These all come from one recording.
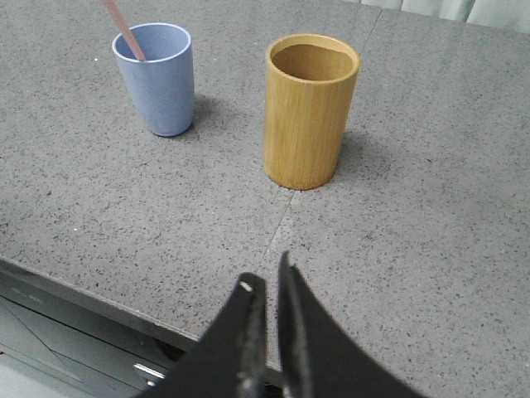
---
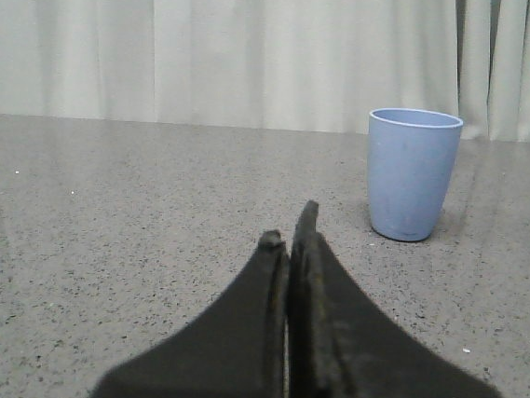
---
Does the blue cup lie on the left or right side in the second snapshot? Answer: Right
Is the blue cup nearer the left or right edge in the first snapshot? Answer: Left
